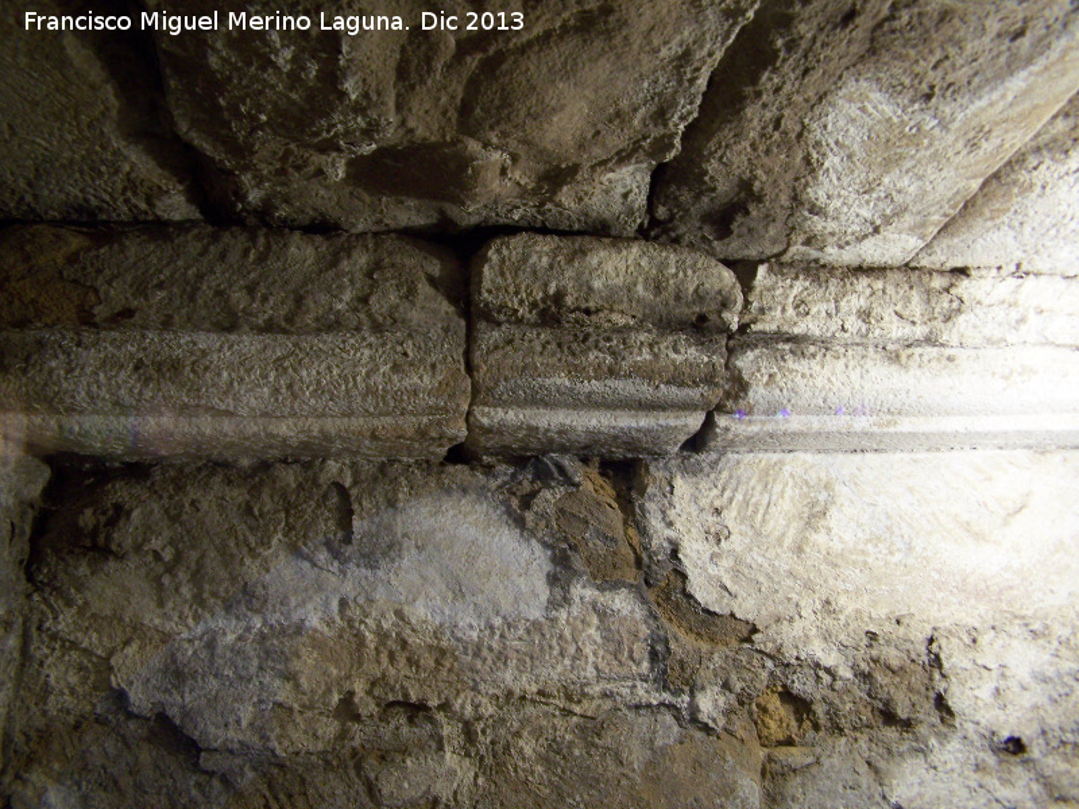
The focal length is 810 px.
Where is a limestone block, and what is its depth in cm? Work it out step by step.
Location: (595, 345)
Endpoints: (471, 362), (735, 324)
Size in pixels = √((735 - 471)² + (362 - 324)²) = 267 px
Actual size ≈ 25.0 cm
Depth = focal length × actual size / size in pixels = 810 × 25.0 / 267 = 75.8 cm
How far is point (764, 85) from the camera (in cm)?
63.9
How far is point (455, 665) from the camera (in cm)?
75.5
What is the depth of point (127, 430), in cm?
71.6
